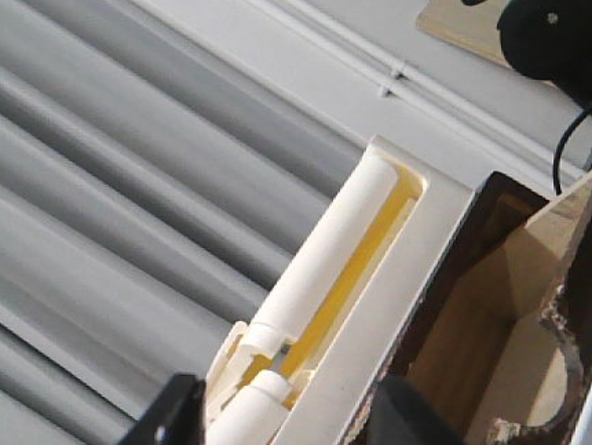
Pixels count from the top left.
Judge whether the white rail at <394, 298> lies more than 200 mm away from the camera. Return a boolean.

true

Is it the case that pixel <456, 228> lies farther from the camera than pixel <402, 80>? Return a boolean.

false

Quick check: how far is pixel <573, 211> from the white rail at <394, 298>, in mm?

108 mm

farther from camera: pixel <573, 211> or pixel <263, 212>?

pixel <263, 212>

Distance between pixel <263, 212> and pixel <402, 80> please
Report lengths in mm.

342 mm

How far does pixel <269, 72> sit from pixel <219, 174>, in mm?

202 mm

Estimate how far from the lens pixel <269, 72> is. Report lengths in mm.

1109 mm

